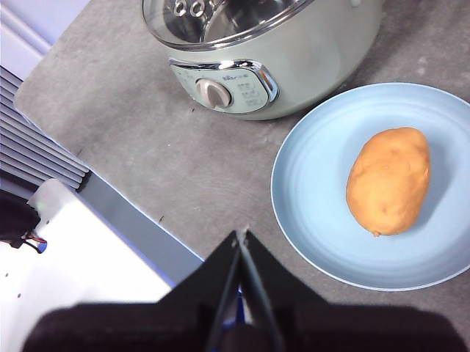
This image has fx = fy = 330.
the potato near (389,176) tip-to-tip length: 8.7 centimeters
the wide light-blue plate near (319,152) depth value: 35.5 centimeters
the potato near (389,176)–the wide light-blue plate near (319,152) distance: 10.3 centimeters
